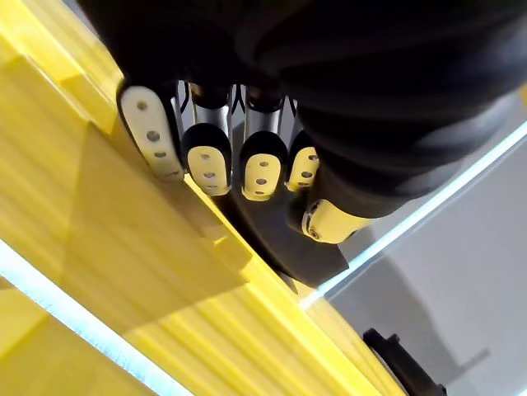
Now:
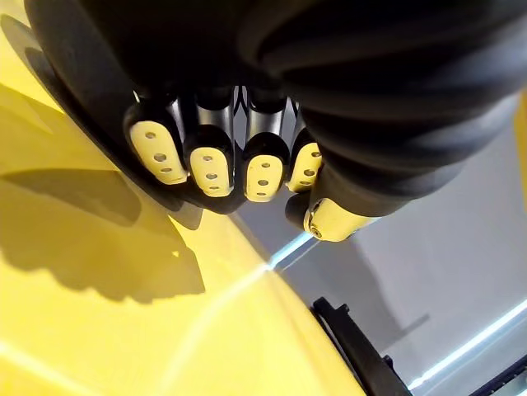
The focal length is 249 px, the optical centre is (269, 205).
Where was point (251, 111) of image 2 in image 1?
on the gripper
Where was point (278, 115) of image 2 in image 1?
on the gripper
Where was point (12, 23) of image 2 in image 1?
hidden
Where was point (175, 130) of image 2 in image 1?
on the gripper
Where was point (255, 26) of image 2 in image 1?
on the gripper
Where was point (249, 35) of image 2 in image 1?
on the gripper
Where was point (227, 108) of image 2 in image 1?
on the gripper
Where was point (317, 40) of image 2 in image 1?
on the gripper
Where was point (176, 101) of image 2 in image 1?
on the gripper
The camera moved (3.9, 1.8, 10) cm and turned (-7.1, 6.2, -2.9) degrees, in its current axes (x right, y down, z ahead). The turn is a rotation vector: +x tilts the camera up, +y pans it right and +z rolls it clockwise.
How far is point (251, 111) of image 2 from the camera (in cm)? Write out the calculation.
In image 1: it moves with the camera, so can't triangulate
Depth ≈ 9.7 cm
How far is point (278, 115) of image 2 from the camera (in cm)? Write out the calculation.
In image 1: it moves with the camera, so can't triangulate
Depth ≈ 9.7 cm
